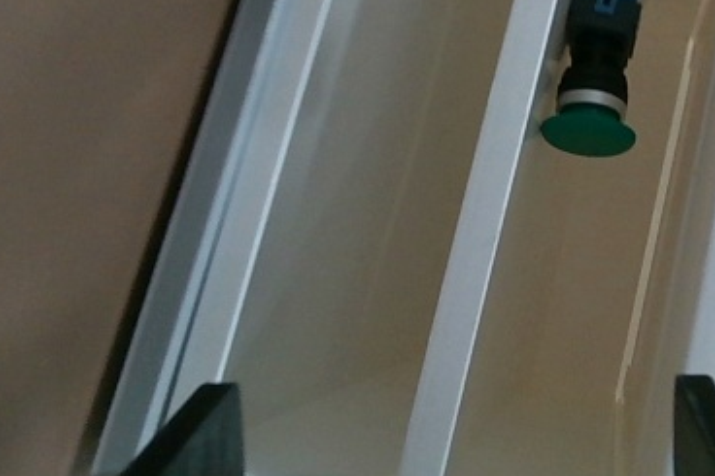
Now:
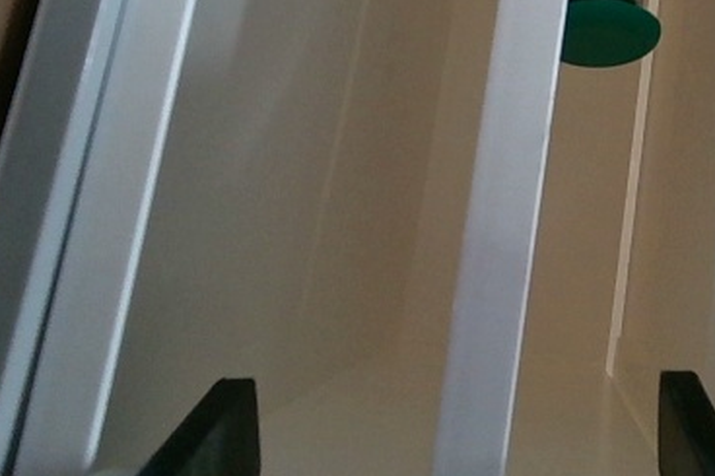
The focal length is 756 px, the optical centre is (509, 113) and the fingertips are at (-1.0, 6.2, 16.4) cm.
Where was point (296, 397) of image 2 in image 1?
[350, 383]
